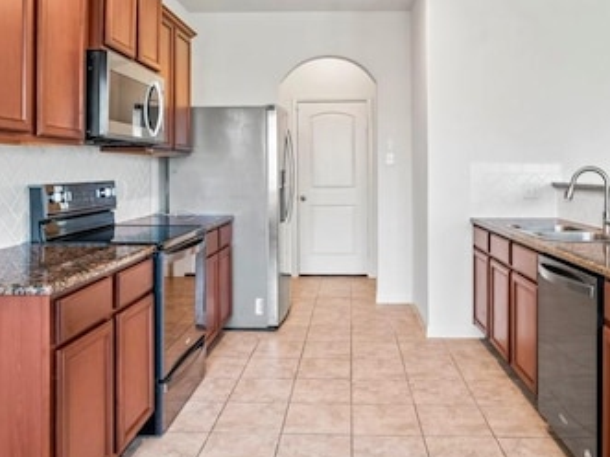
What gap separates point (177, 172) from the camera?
4286 millimetres

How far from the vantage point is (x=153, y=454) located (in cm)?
253

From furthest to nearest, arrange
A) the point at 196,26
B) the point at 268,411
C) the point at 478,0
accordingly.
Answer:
the point at 196,26
the point at 478,0
the point at 268,411

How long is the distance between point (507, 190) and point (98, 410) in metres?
2.95

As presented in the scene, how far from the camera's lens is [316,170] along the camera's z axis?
6.31 metres

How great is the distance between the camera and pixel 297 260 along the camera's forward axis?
645cm

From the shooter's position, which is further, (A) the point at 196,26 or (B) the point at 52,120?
(A) the point at 196,26

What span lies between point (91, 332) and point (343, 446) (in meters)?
1.19

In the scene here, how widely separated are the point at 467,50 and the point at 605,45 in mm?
967

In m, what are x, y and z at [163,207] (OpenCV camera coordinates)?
(-1.05, -0.17, 4.33)

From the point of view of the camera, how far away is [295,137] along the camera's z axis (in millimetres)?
6298

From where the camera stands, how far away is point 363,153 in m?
6.28

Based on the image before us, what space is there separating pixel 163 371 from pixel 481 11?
307 centimetres

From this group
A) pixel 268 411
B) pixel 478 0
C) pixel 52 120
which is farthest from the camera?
pixel 478 0

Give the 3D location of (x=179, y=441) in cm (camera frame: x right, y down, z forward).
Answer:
(-54, 91, 264)

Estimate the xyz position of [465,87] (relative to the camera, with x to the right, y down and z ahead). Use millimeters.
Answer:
(1127, -992, 3883)

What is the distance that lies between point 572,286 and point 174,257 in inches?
69.3

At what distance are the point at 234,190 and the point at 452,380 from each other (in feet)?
6.59

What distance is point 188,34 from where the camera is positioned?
13.3ft

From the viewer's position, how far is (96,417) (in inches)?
81.9

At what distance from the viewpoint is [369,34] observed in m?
4.82

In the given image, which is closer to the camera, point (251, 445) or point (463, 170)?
point (251, 445)

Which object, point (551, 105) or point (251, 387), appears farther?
point (551, 105)
